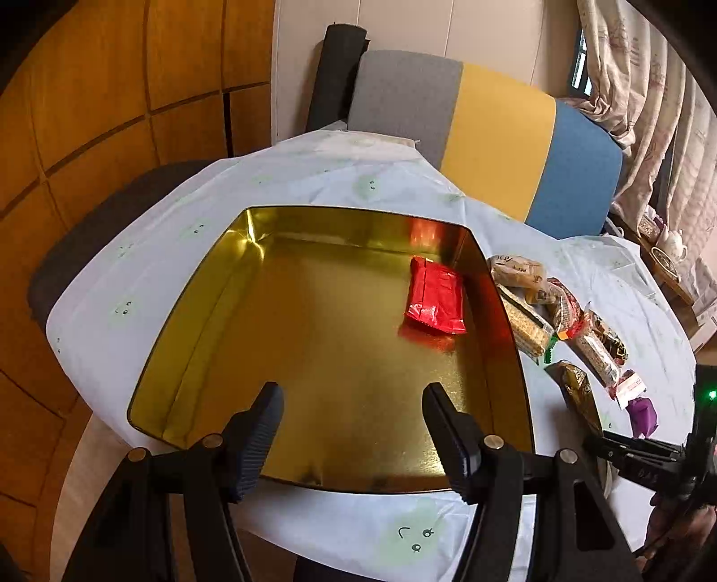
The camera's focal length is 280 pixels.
farthest of the point at column 524, row 321 and the point at column 204, row 415	the point at column 524, row 321
depth to the point at column 324, row 319	10.4 in
depth of the point at column 463, row 456	2.7 in
